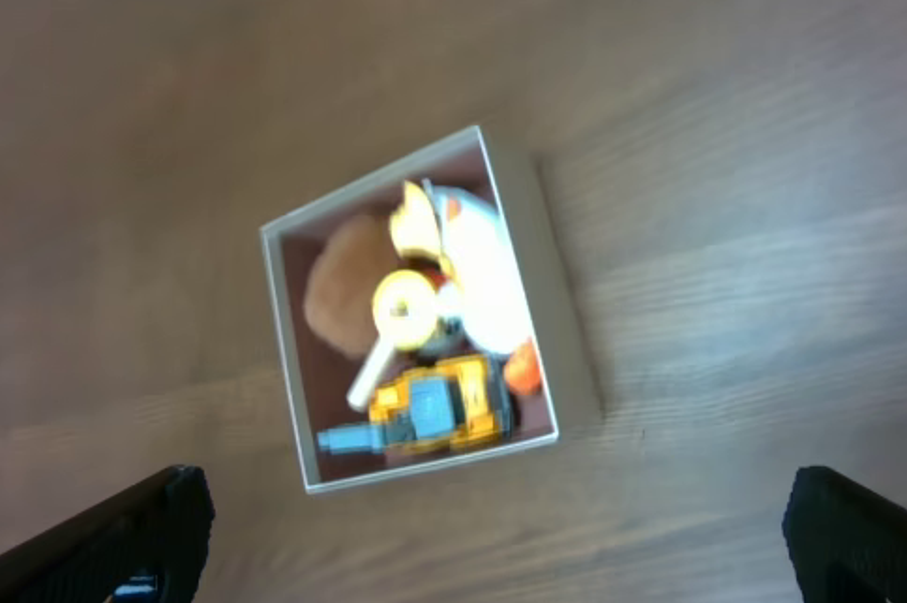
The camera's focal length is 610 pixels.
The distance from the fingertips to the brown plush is 35.2cm.
